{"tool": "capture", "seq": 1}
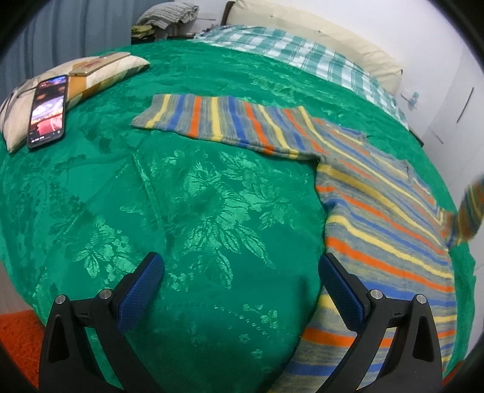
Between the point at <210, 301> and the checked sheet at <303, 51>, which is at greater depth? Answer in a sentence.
Of the point at <210, 301> and the checked sheet at <303, 51>, the more distant from the viewpoint is the checked sheet at <303, 51>.
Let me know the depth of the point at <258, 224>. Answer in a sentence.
The point at <258, 224> is at a depth of 5.9 inches.
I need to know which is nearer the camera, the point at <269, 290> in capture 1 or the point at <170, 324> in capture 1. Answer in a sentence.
Comparing the point at <269, 290> in capture 1 with the point at <170, 324> in capture 1, the nearer to the camera is the point at <170, 324> in capture 1.
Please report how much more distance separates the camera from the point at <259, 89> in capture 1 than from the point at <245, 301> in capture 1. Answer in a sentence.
Depth-wise, the point at <259, 89> in capture 1 exceeds the point at <245, 301> in capture 1 by 9.0 inches.
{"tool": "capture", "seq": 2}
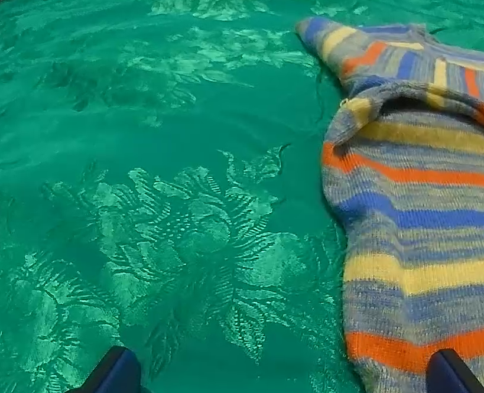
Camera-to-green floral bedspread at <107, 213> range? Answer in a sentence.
The camera sees the green floral bedspread at <107, 213> at a depth of 5.4 inches.
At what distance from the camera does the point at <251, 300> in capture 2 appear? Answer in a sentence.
The camera depth at the point at <251, 300> in capture 2 is 4.2 inches.
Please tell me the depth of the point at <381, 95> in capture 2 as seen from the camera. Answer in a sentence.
The point at <381, 95> in capture 2 sits 6.5 inches from the camera.
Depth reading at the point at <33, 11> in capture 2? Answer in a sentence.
The estimated depth of the point at <33, 11> in capture 2 from the camera is 20.2 inches.
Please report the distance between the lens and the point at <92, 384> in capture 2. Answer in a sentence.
From where the picture was taken, the point at <92, 384> in capture 2 is about 3.1 inches away.
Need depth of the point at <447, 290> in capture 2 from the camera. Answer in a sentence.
Seen from the camera, the point at <447, 290> in capture 2 lies at a depth of 4.0 inches.
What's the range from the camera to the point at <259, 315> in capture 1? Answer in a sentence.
The camera is separated from the point at <259, 315> in capture 1 by 4.2 inches.
